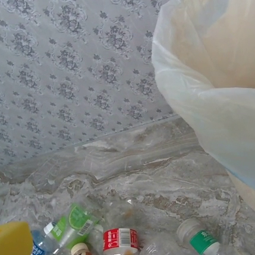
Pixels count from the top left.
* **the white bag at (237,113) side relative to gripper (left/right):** right
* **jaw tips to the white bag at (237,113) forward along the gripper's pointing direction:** 0.074 m
